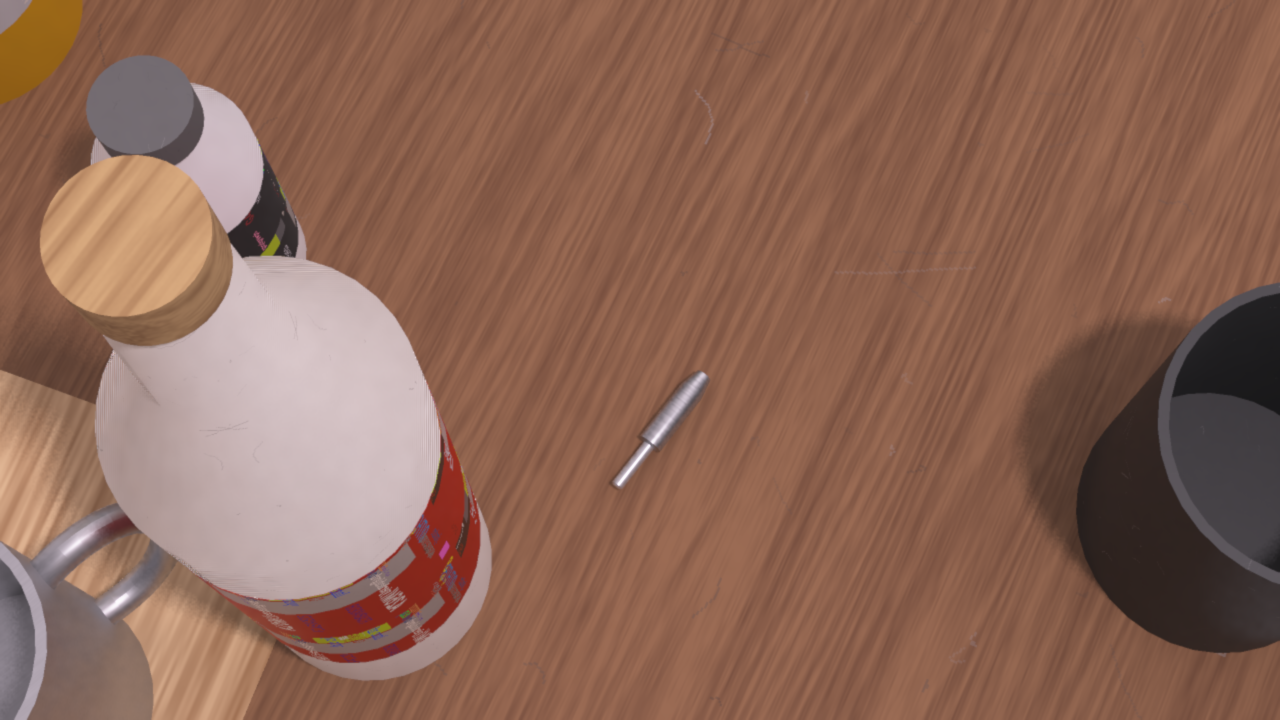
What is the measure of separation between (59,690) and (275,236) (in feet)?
0.535

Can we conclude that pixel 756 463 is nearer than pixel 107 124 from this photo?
No

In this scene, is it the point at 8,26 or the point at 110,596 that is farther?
the point at 8,26

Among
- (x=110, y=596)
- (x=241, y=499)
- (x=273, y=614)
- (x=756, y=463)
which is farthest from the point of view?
(x=756, y=463)

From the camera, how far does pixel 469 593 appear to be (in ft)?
1.920

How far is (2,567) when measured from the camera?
573mm

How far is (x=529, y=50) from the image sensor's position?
0.675m

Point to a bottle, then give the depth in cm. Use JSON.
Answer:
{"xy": [269, 427], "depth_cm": 39.8}

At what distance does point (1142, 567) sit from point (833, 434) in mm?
112

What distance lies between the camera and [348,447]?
419 millimetres

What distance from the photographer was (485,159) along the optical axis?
2.175 ft

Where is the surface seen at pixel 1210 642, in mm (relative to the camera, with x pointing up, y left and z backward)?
(-87, -177, -595)

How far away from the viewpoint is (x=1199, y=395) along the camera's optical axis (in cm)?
63.1

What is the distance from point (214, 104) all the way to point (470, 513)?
0.463 feet

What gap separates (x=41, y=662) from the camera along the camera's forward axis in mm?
503

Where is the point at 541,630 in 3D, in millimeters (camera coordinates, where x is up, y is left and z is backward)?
(-87, 32, -615)

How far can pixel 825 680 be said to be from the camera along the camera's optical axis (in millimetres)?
610

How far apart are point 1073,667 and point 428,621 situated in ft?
0.679
